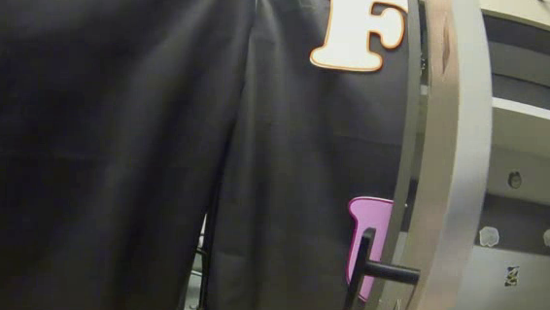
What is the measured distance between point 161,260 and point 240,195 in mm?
263

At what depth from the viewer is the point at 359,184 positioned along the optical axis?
0.697m

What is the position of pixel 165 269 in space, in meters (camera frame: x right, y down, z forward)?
(-0.228, 0.268, 0.578)

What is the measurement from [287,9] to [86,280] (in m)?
0.922

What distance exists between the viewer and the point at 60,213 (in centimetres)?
38.5

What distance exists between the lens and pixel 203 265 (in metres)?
0.733

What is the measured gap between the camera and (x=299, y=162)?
75.5 centimetres

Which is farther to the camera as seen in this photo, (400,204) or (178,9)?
(178,9)

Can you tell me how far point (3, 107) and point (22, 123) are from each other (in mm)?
44

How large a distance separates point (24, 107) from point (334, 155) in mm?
637

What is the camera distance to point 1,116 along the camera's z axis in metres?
0.303

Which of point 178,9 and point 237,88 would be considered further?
point 237,88

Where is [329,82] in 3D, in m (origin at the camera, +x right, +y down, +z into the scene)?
(0.139, -0.211, 0.761)

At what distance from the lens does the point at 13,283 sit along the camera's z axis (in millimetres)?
292

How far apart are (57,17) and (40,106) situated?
0.569 feet

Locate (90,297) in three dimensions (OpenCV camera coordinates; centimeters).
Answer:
(-31.3, 26.6, 40.6)

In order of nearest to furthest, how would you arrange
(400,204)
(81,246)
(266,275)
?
(400,204)
(81,246)
(266,275)

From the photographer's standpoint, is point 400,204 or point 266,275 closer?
point 400,204

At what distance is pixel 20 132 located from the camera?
33.1 cm

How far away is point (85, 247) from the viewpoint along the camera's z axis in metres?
0.416

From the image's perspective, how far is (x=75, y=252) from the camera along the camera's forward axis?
1.304ft

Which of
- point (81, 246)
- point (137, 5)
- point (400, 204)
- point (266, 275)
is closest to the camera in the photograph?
point (400, 204)

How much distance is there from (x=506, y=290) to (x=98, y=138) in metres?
0.868
